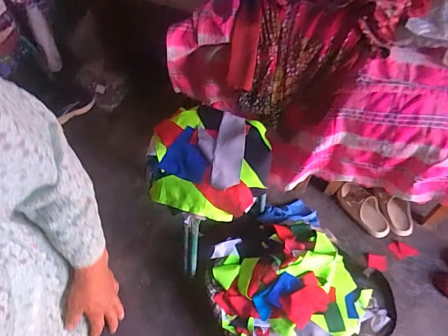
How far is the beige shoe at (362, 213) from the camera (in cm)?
120.9
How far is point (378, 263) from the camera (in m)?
1.166
